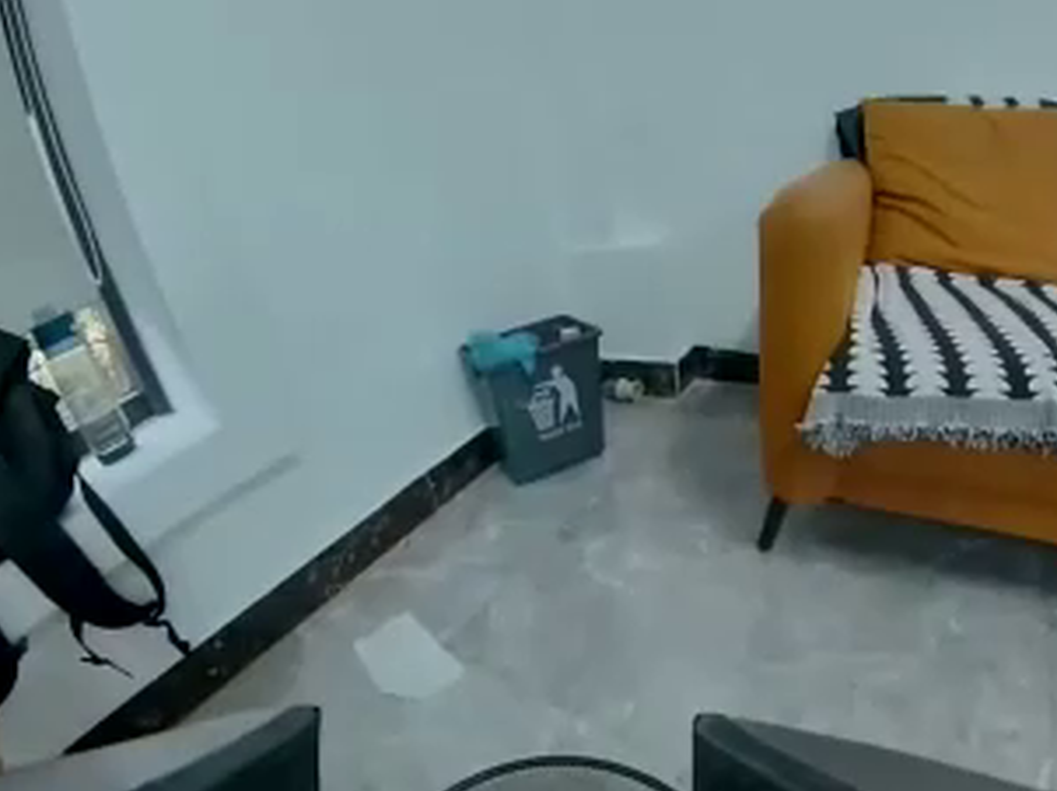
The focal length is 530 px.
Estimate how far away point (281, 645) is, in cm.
85.4
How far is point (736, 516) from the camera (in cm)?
87.7
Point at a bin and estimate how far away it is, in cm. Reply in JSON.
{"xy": [544, 418], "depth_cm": 104.1}
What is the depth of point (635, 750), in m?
0.571
